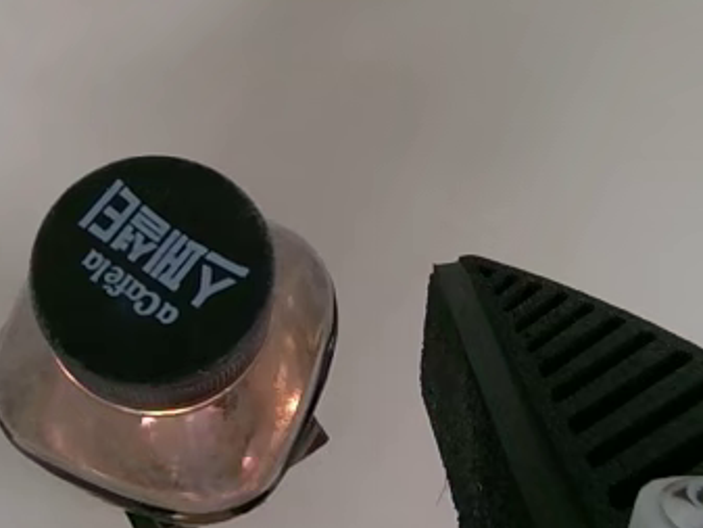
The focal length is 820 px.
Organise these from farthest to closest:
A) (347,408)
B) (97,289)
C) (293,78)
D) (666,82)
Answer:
(666,82) → (293,78) → (347,408) → (97,289)

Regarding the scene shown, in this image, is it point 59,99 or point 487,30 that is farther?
point 487,30

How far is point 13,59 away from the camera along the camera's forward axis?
31.0 centimetres

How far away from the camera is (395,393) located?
0.297 m

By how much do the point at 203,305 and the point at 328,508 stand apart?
17.8cm

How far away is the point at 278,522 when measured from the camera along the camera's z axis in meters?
0.276

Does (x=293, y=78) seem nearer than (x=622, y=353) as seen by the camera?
No

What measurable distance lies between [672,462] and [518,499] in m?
0.015

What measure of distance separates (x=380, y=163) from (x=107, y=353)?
22.0cm

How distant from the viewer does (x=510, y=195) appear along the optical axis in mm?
329

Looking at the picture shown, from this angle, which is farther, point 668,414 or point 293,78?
point 293,78

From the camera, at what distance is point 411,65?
340mm

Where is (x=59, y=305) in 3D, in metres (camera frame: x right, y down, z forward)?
(-0.043, 0.006, 0.116)

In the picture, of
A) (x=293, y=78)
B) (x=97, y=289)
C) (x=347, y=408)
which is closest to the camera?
(x=97, y=289)

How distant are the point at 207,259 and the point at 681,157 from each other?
0.276 meters

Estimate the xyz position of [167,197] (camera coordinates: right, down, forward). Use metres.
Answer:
(-0.029, -0.010, 0.124)

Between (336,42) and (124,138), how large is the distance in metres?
0.098

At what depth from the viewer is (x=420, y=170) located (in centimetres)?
32.6

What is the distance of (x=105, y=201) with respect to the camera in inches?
4.82

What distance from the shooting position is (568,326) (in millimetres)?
108

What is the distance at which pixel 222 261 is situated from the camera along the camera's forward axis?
122 mm

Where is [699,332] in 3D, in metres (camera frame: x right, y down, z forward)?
(0.129, 0.025, 0.325)

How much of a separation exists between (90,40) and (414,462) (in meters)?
0.206
